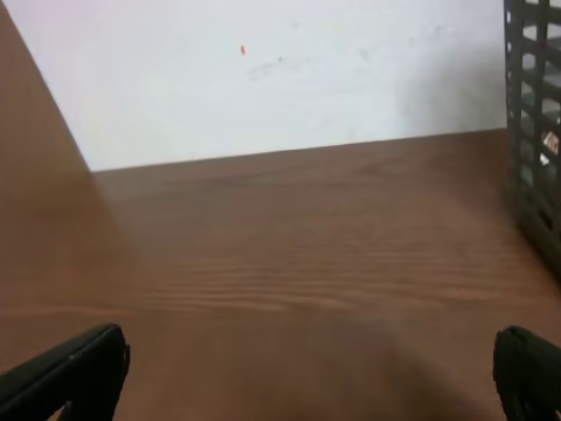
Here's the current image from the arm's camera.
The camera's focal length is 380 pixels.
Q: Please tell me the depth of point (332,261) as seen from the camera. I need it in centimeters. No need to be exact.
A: about 38 cm
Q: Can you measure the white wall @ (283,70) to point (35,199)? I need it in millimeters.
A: about 446 mm
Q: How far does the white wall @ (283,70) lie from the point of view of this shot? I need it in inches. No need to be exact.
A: about 23 in
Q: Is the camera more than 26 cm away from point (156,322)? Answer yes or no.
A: yes
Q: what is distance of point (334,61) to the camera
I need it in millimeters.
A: about 557 mm
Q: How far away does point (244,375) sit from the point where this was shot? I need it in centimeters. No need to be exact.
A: about 29 cm
